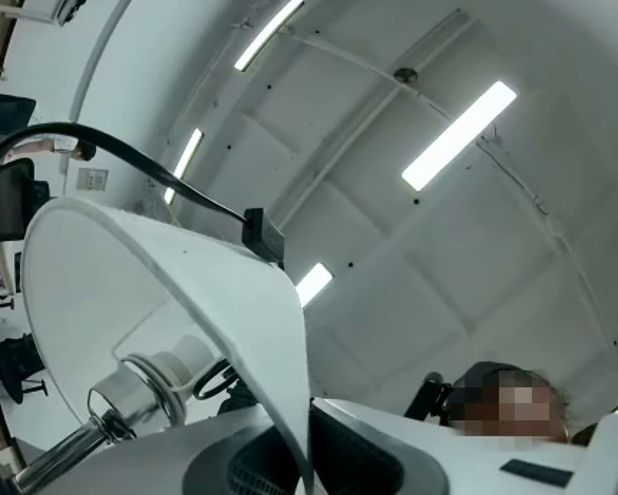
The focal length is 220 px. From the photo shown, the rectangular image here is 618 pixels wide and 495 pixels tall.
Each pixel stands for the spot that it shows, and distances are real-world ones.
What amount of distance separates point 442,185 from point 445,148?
3.051ft

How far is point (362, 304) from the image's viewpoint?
2699mm

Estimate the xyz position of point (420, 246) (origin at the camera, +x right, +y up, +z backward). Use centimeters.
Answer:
(130.6, 4.9, -240.0)

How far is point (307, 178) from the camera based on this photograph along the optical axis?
2.77m

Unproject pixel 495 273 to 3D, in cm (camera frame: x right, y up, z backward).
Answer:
(214.6, -20.6, -204.5)

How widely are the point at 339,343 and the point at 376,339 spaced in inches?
21.28

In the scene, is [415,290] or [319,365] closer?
[415,290]

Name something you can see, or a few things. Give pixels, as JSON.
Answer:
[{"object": "white shade", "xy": [202, 309]}]

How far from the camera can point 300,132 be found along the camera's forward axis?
2.82 metres

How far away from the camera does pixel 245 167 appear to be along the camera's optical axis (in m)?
3.22

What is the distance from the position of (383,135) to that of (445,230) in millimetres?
1316

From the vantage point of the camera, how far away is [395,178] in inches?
96.50

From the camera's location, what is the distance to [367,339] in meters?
2.69

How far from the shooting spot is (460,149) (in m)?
1.42

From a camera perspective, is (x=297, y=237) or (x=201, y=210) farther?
(x=201, y=210)

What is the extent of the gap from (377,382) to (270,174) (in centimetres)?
335.8

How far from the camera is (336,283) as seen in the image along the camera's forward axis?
9.211 ft
